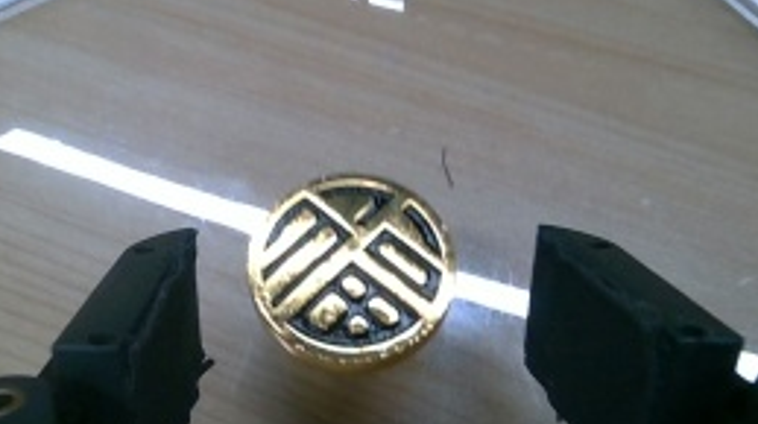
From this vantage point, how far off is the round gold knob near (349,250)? 0.112 metres.
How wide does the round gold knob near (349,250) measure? 0.035 metres.
